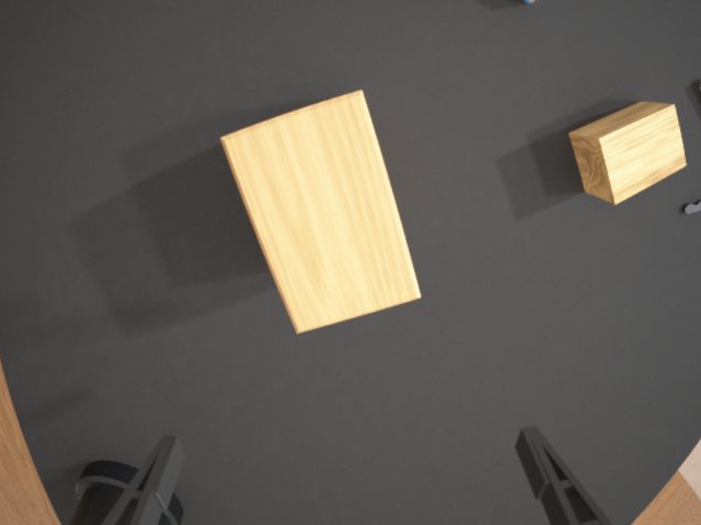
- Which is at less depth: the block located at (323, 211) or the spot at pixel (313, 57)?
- The block located at (323, 211).
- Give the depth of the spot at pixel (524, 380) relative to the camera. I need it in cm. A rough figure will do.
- ~23 centimeters.
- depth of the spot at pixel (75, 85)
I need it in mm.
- ~159 millimeters.
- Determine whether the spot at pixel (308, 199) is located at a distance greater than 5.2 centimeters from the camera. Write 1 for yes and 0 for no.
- 1
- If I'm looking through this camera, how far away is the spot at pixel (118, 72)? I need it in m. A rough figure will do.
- ~0.16 meters.
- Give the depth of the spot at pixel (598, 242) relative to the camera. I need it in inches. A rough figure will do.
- ~8 inches.
